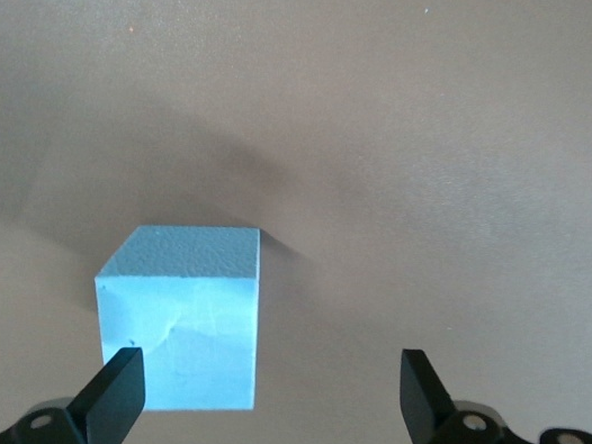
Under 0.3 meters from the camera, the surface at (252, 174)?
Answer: Yes
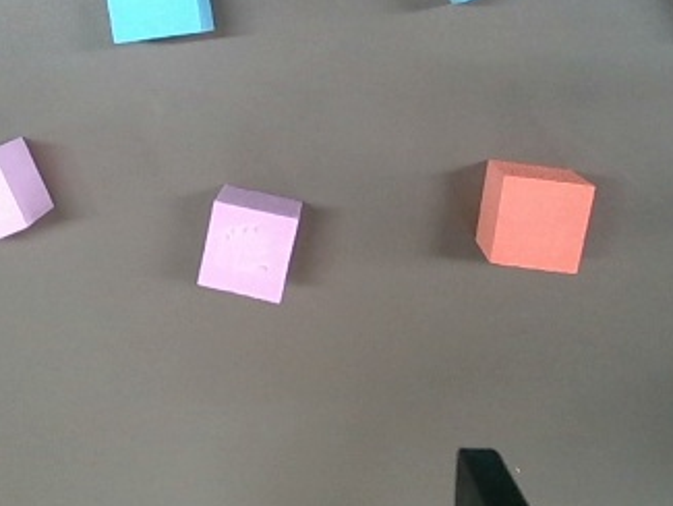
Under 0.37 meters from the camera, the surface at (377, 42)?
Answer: No
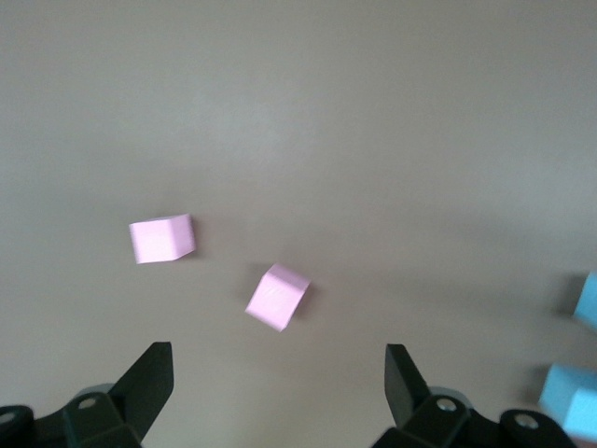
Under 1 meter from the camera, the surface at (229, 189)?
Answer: Yes
